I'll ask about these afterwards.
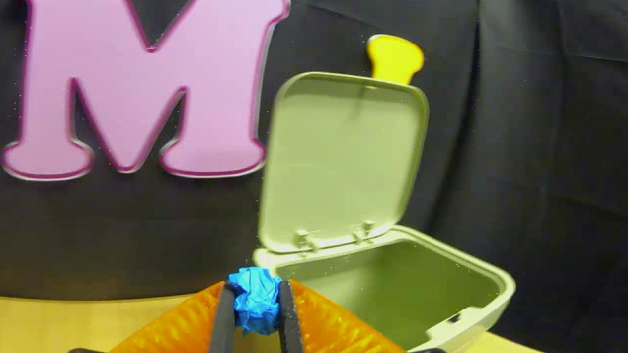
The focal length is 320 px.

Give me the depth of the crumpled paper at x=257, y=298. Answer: around 12.2 cm
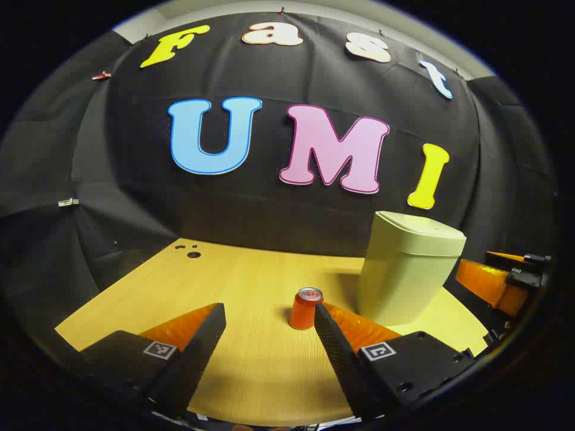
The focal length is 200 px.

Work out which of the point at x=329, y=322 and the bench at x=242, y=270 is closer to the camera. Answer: the point at x=329, y=322
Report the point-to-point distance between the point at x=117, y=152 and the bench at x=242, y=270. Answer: around 76.4 cm
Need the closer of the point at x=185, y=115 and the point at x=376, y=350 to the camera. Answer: the point at x=376, y=350
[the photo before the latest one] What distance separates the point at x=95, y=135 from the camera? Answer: around 30.8 cm
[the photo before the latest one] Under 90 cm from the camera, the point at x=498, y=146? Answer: yes
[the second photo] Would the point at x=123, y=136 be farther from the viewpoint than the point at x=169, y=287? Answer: yes
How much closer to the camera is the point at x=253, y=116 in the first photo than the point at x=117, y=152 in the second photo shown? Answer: 11.0 cm
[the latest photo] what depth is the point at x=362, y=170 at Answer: around 60.6 cm
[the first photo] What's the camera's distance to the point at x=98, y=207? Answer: around 35.3 cm
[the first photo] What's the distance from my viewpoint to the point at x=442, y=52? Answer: around 56.1 cm
